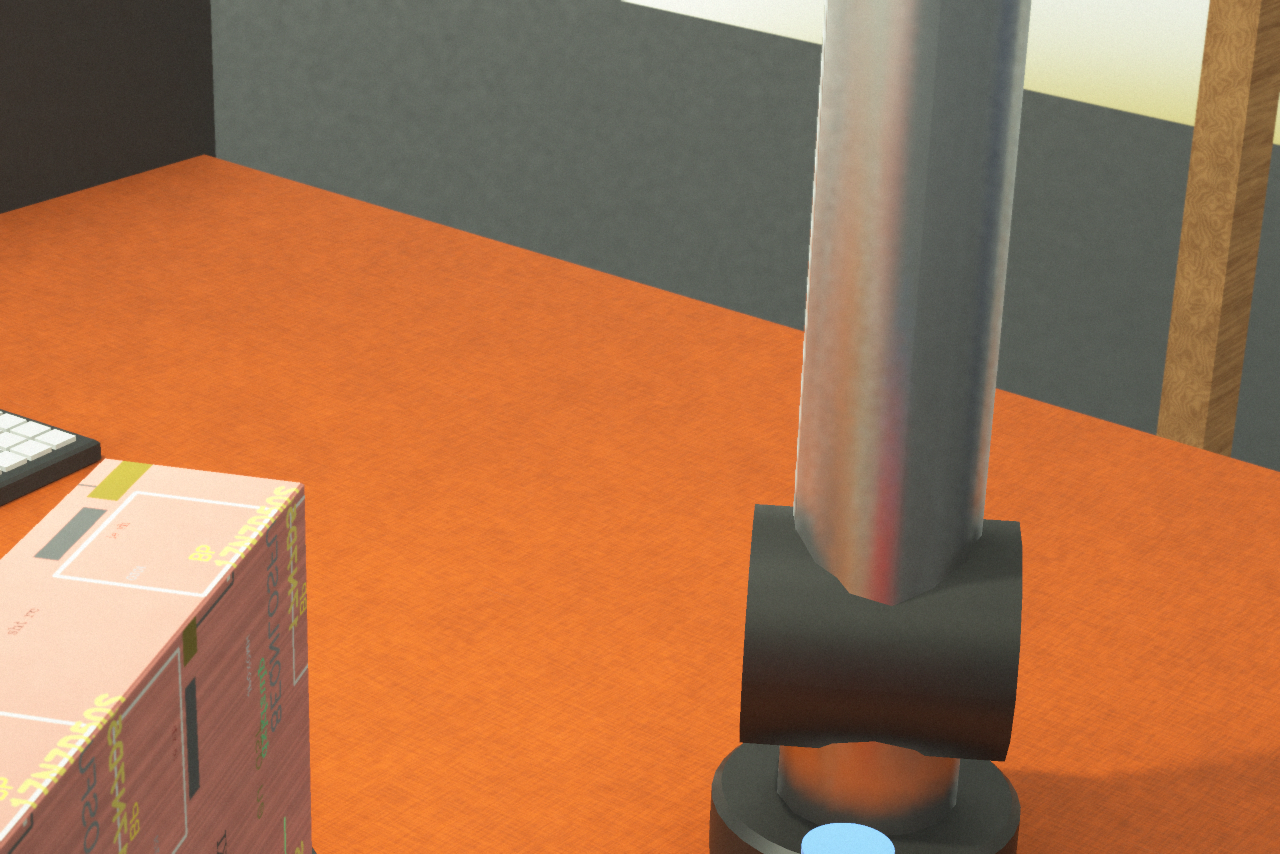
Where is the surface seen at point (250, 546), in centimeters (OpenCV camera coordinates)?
(-9.8, 3.0, 64.2)

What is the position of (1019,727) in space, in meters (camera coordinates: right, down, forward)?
(0.179, 0.142, 1.210)

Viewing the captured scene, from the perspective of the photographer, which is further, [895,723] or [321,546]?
[321,546]

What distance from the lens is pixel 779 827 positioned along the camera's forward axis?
3.468ft

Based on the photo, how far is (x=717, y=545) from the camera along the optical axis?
1381 mm

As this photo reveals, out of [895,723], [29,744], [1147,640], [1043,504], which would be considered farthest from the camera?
[1043,504]

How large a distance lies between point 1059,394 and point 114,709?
3.612m

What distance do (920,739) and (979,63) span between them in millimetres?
275

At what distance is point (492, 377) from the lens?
5.219 feet

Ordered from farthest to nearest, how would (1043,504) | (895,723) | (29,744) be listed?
(1043,504) > (895,723) > (29,744)

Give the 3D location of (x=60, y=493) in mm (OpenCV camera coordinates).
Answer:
(-319, 37, 1414)

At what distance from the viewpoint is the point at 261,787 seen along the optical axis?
26.46 inches

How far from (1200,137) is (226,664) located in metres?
1.750

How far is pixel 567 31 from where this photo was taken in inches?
239.82

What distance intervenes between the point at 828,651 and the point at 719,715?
0.685 feet

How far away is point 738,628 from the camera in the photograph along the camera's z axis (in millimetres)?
1293

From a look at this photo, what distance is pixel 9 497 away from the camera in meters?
1.397

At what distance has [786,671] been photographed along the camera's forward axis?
101.4cm

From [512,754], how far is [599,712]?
5.7 centimetres

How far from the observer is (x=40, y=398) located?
5.040 ft

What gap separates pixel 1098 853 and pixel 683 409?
513 mm

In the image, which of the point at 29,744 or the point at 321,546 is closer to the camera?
the point at 29,744
